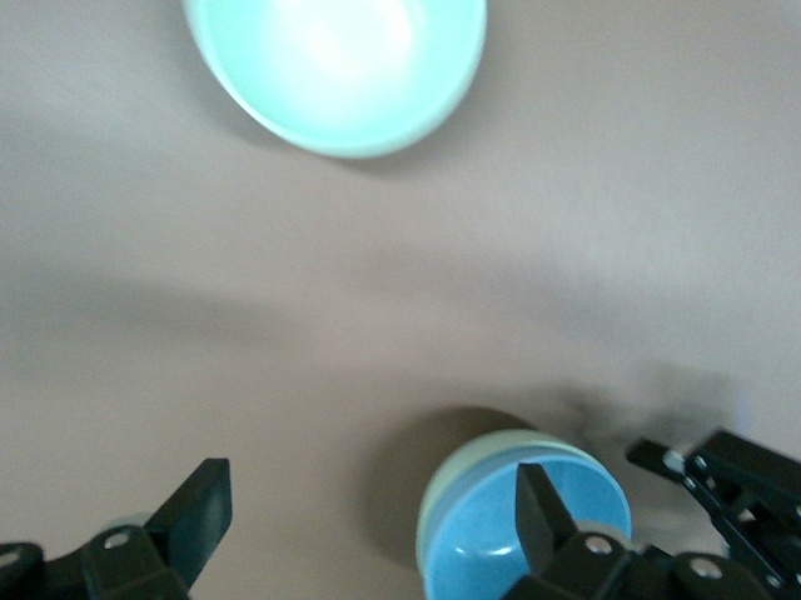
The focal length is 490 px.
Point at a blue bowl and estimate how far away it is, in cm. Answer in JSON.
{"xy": [346, 78], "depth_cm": 27.2}
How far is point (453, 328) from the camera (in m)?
0.323
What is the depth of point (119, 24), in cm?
26.1
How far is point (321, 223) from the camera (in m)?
0.297
